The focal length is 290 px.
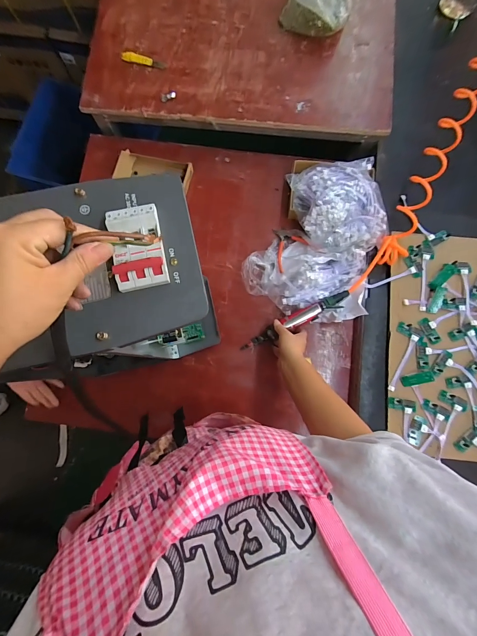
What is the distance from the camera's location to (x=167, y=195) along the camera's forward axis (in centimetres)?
34.0

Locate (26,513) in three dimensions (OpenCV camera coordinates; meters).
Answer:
(-0.901, 0.829, 1.237)

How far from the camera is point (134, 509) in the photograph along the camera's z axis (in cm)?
26.3

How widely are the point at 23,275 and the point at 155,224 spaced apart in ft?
0.490

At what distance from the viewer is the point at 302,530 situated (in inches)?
8.43

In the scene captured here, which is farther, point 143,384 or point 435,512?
point 143,384

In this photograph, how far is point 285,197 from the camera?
78.7 cm

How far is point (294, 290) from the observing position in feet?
2.331

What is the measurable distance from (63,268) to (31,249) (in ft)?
0.082

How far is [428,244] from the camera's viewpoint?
70.0cm

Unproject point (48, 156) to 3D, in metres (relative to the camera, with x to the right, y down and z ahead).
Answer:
(-0.880, -0.746, 1.347)

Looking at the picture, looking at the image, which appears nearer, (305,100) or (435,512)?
(435,512)

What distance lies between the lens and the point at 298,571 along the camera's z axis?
0.613 ft

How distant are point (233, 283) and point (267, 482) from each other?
0.572 meters

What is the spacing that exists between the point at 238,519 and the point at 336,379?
563 millimetres

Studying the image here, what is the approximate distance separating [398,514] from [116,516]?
0.232 metres

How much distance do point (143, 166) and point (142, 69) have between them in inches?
9.02

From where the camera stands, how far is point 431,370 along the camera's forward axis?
65.5 cm

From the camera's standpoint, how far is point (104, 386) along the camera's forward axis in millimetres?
688

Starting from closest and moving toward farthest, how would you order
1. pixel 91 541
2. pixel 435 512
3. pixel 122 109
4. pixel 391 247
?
pixel 435 512 → pixel 91 541 → pixel 391 247 → pixel 122 109

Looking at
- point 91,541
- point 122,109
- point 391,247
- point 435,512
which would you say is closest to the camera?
point 435,512

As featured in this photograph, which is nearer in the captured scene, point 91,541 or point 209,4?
point 91,541

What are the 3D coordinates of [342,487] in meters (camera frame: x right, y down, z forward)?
(0.085, 0.138, 0.236)
